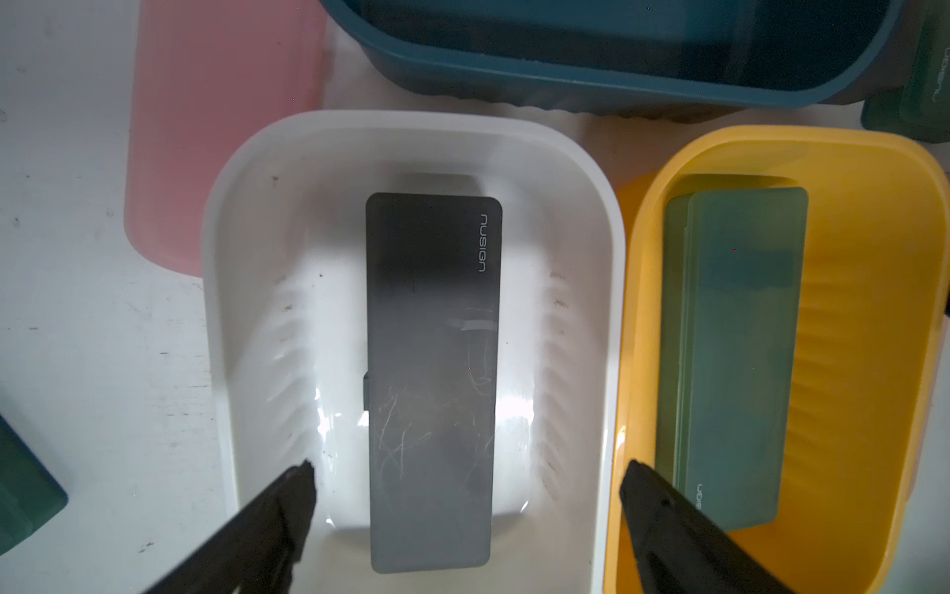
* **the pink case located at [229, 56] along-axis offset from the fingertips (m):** 0.124
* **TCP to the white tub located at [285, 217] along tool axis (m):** 0.099
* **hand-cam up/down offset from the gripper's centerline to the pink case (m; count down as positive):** -0.109
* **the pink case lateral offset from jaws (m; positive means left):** 0.113
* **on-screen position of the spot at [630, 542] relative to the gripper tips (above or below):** below
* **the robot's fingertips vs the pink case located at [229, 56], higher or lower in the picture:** lower
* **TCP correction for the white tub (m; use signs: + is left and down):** (0.090, -0.044)
